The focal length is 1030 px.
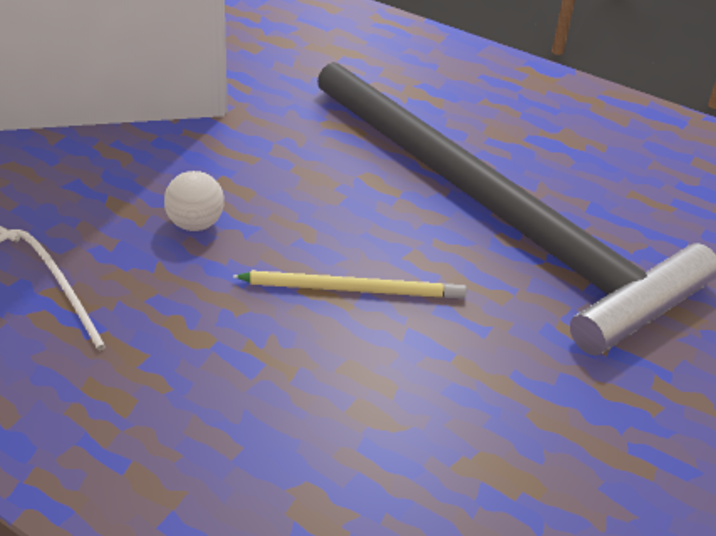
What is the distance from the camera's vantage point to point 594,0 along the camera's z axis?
269.6 cm

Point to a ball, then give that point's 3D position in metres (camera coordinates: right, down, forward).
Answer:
(193, 201), at (-0.106, -0.043, 0.663)

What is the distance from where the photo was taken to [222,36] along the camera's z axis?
2.452ft

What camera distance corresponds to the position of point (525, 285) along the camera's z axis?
670mm

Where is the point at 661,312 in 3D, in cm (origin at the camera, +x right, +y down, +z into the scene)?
(18.4, 2.7, 64.2)

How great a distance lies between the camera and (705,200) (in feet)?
2.46

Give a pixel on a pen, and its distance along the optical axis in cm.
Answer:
(354, 283), 65.0 cm

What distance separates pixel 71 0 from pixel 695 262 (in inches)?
17.72

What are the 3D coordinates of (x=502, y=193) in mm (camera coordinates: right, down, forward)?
(97, -50, 703)

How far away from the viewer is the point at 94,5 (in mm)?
712

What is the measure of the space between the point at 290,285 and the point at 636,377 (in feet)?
0.70

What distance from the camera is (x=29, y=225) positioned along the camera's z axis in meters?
0.69

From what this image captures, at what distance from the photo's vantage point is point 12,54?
2.375 ft

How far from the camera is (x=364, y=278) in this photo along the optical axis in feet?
2.14
